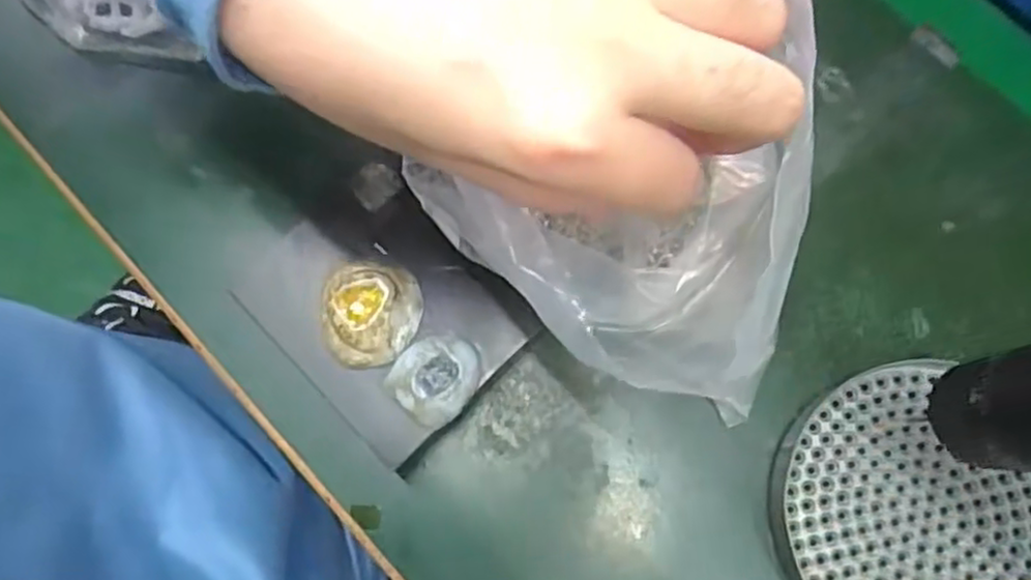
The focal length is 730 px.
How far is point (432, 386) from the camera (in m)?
0.283
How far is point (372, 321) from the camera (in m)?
0.284
